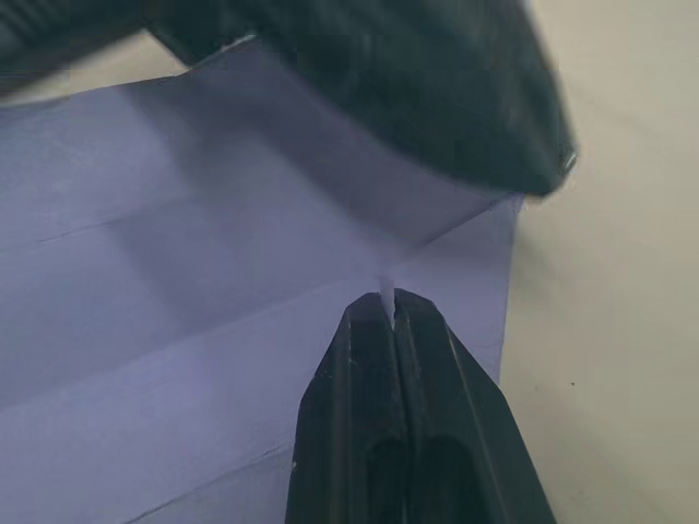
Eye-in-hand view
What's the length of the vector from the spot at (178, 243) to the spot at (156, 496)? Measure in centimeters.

5.9

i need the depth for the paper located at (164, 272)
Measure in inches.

4.1

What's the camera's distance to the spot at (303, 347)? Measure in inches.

3.6

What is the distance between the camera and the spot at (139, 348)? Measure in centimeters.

9.4

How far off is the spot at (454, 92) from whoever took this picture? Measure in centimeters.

6.9

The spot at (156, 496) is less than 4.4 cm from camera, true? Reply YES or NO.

NO.

